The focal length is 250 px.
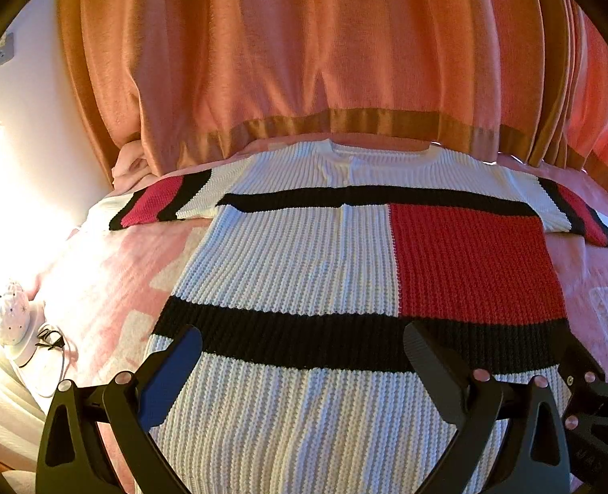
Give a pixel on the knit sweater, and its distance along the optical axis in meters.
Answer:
[310,272], 0.233 meters

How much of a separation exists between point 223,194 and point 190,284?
17.3 centimetres

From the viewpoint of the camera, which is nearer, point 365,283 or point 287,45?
point 365,283

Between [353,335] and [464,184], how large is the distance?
30.4 cm

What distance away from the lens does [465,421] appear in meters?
0.047

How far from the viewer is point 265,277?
0.234 metres

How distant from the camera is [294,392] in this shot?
6.06 inches

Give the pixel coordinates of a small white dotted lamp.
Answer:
[11,317]

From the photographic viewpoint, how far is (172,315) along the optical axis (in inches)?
8.16

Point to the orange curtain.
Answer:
(302, 72)

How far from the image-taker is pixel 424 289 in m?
0.199

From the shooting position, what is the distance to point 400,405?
136mm

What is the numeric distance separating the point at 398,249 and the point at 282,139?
1.249 ft

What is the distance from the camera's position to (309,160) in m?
0.418

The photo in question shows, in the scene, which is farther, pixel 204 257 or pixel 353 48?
pixel 353 48

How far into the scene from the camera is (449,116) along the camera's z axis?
382 mm

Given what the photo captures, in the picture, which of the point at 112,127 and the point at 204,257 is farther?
the point at 112,127

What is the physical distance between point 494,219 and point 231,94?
48.3cm

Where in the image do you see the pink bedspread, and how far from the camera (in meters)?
(113,288), 0.259 meters

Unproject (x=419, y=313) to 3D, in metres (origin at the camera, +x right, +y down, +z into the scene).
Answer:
(0.096, 0.054, 0.184)

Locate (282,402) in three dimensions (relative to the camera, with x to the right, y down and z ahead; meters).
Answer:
(-0.015, 0.110, 0.149)
